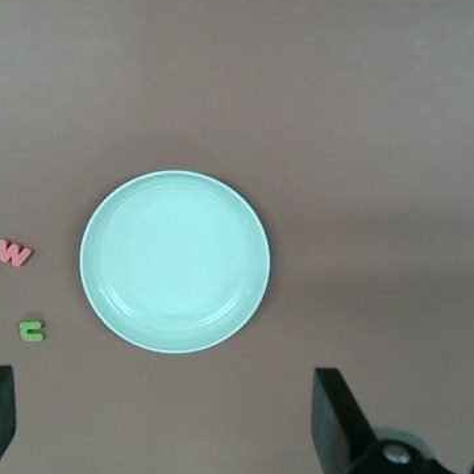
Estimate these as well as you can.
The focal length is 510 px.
[request] Can you confirm the jaws are lined up with the blue plate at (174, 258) to within 3 centimetres?
[reply] no
[request] Please estimate how far the blue plate lies ahead of the gripper tips along its pointing axis. I need it in cm. Tell me briefly.
[reply] Approximately 38.9 centimetres.
